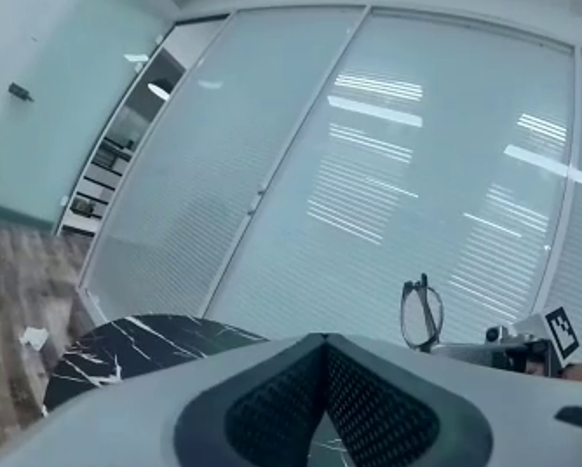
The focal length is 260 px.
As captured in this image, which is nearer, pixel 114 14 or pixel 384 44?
pixel 384 44

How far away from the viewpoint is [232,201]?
1174 mm

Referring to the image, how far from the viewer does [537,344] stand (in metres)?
0.19

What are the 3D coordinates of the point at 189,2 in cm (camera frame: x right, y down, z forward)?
(-110.6, -229.4, 203.2)

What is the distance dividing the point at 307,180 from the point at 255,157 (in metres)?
0.30

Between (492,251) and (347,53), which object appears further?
(347,53)

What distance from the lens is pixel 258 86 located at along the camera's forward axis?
128.2cm

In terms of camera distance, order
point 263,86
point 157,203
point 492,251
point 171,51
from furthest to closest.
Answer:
1. point 171,51
2. point 157,203
3. point 263,86
4. point 492,251

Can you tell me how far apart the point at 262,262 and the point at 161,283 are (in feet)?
1.94

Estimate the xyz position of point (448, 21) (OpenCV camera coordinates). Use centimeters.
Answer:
(76.0, -104.0, 91.3)

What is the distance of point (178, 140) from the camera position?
145.2 cm

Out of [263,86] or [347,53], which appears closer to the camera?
[347,53]

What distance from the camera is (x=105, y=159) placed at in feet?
7.59

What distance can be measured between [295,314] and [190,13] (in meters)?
2.71

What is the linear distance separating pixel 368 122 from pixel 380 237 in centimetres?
48.0

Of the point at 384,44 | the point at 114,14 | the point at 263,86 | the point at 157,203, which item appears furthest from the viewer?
the point at 114,14

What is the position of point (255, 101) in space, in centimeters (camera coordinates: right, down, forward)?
(-19.6, -67.6, 126.1)

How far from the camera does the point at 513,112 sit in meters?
0.74

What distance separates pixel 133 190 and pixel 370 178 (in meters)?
1.43

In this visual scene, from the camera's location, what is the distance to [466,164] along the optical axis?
31.18 inches

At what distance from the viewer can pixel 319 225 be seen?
0.98 m

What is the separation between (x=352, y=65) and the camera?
1073 millimetres

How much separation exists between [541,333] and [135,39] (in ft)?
9.95
